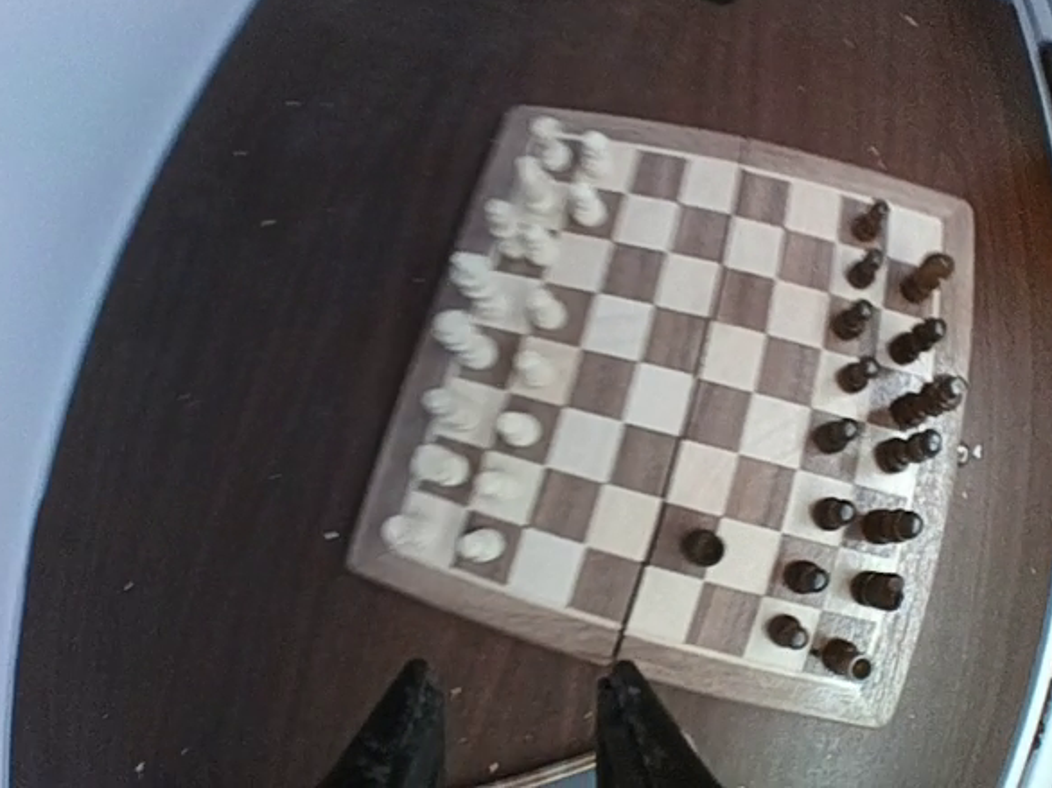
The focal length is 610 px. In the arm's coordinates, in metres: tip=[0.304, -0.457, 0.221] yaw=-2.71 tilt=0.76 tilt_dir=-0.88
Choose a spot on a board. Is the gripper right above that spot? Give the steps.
Board: pixel (695, 356)
Going straight down, the gripper lands at: (611, 605)
Error right in the picture ≈ 0.044 m
Error up in the picture ≈ 0.117 m
Picture right, in the arm's axes = (cos(yaw), sin(yaw)) = (cos(-2.71), sin(-2.71)) = (-0.908, -0.418)
Picture up, in the arm's axes = (-sin(yaw), cos(yaw)) = (0.418, -0.908)
Move = error right · picture right + error up · picture up = 0.044 · (-0.908, -0.418) + 0.117 · (0.418, -0.908) = (0.009, -0.125) m
Goal = tip + move = (0.304, -0.457) + (0.009, -0.125) = (0.313, -0.582) m
Length of the move = √(0.009² + (-0.125)²) = 0.125 m
Lined up (within 0.02 m)? 0.125 ≥ 0.02, so no
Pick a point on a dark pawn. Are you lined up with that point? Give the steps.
Dark pawn: pixel (930, 331)
Going straight down, the gripper lands at: (611, 605)
Error right in the picture ≈ 0.154 m
Error up in the picture ≈ 0.111 m
Picture right, in the arm's axes = (cos(yaw), sin(yaw)) = (cos(-2.71), sin(-2.71)) = (-0.908, -0.418)
Picture up, in the arm's axes = (-sin(yaw), cos(yaw)) = (0.418, -0.908)
Move = error right · picture right + error up · picture up = 0.154 · (-0.908, -0.418) + 0.111 · (0.418, -0.908) = (-0.093, -0.165) m
Goal = tip + move = (0.304, -0.457) + (-0.093, -0.165) = (0.211, -0.622) m
Length of the move = √((-0.093)² + (-0.165)²) = 0.189 m
Lined up (within 0.02 m)? 0.189 ≥ 0.02, so no
